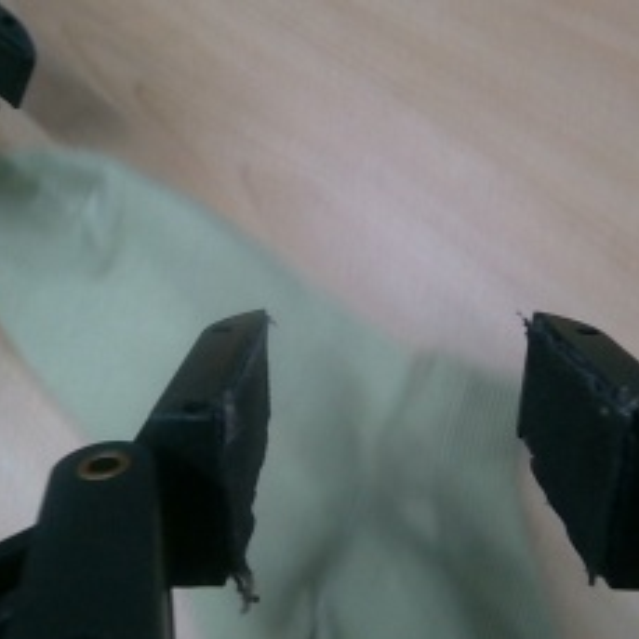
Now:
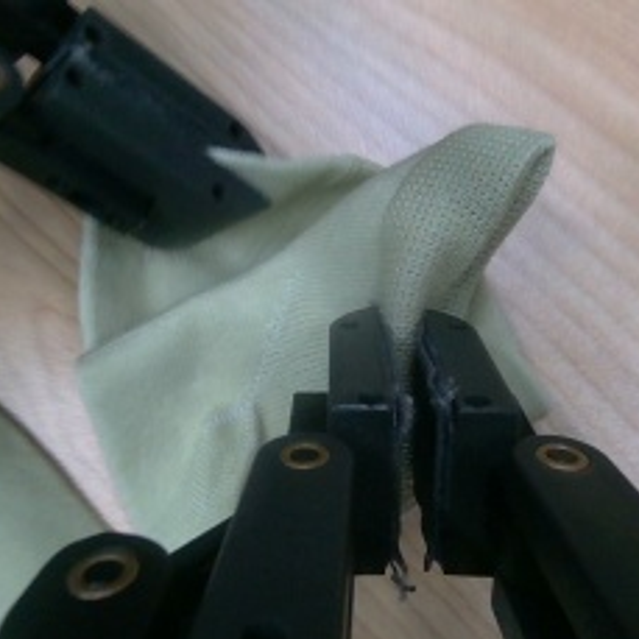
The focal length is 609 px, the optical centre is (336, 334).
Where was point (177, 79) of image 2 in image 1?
moved
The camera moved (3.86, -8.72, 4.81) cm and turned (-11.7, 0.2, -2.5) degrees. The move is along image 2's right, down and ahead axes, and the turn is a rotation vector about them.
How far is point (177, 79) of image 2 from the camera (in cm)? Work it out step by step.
In image 1: it moved, so can't triangulate
Depth ≈ 10.1 cm
